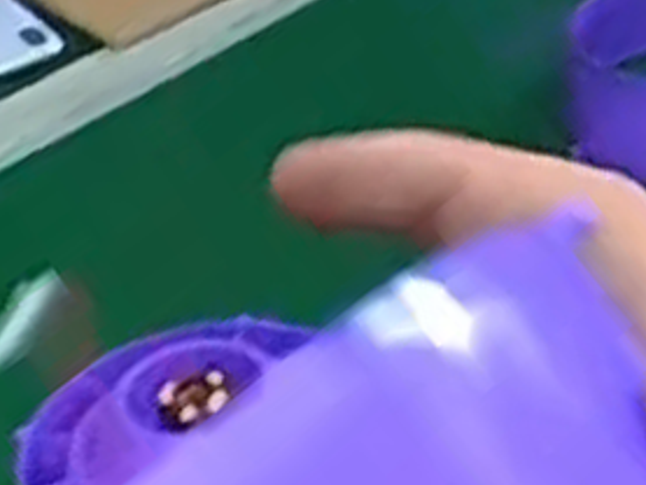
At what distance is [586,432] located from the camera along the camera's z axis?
0.595 feet

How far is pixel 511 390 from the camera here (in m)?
0.182

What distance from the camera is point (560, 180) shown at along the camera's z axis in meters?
0.235

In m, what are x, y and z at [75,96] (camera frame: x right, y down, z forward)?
(-0.125, -0.074, 0.920)

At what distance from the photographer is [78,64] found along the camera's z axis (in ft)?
3.112

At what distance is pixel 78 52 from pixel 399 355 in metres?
0.797

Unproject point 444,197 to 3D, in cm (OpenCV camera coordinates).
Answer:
(1.6, -0.6, 23.4)

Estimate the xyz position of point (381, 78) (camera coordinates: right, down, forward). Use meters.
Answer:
(0.031, -0.088, 0.952)

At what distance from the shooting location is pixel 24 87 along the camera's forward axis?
3.079 ft

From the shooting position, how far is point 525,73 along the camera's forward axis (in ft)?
3.150

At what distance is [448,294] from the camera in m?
0.184

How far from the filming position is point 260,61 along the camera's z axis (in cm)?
94.0

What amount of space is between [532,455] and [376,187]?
0.206ft

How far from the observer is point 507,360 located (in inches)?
7.23
